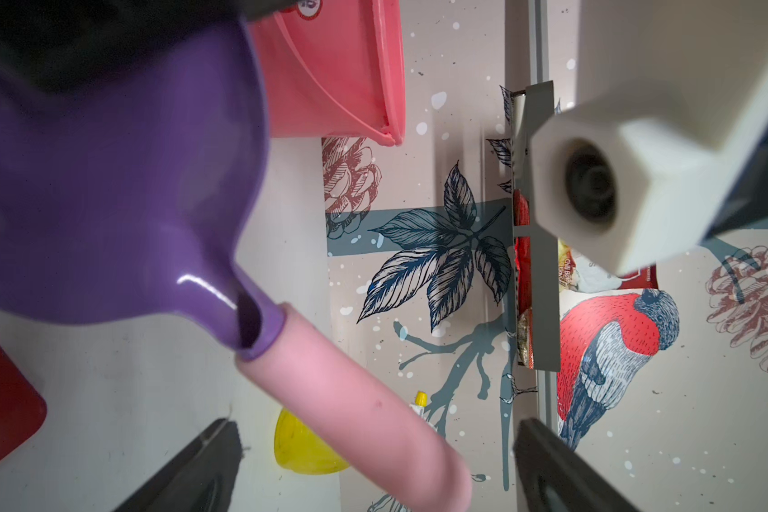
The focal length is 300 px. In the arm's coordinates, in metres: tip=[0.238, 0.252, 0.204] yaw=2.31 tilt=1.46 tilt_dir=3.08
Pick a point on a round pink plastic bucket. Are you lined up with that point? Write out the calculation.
Round pink plastic bucket: at (328, 45)
Where the gripper would land, going straight down: (381, 433)
Gap right in the picture ≈ 0.090 m, ignoring height (the point only appears left of the landing spot because of the viewpoint)
Gap up in the picture ≈ 0.268 m
Picture right, in the arm's axes = (cos(yaw), sin(yaw)) = (cos(2.31), sin(2.31)) = (-0.674, 0.739)
Picture up, in the arm's axes = (-sin(yaw), cos(yaw)) = (-0.739, -0.674)
Move = gap right × picture right + gap up × picture up = 0.090 × (-0.674, 0.739) + 0.268 × (-0.739, -0.674) = (-0.259, -0.114) m
Target = tip + move = (0.238, 0.252) + (-0.259, -0.114) = (-0.021, 0.138) m
Length of the move = √((-0.259)² + (-0.114)²) = 0.283 m
Lined up (within 0.02 m)? 0.283 ≥ 0.02, so no
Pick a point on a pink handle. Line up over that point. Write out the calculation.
Pink handle: at (361, 418)
Where the gripper would land, going straight down: (381, 433)
Gap right in the picture ≈ -0.024 m
Gap up in the picture ≈ 0.007 m
Picture right, in the arm's axes = (cos(yaw), sin(yaw)) = (cos(2.31), sin(2.31)) = (-0.674, 0.739)
Picture up, in the arm's axes = (-sin(yaw), cos(yaw)) = (-0.739, -0.674)
Move = gap right × picture right + gap up × picture up = -0.024 × (-0.674, 0.739) + 0.007 × (-0.739, -0.674) = (0.011, -0.022) m
Target = tip + move = (0.238, 0.252) + (0.011, -0.022) = (0.249, 0.230) m
Length of the move = √(0.011² + (-0.022)²) = 0.025 m
Lined up before the move (within 0.02 m)? 0.025 ≥ 0.02, so no
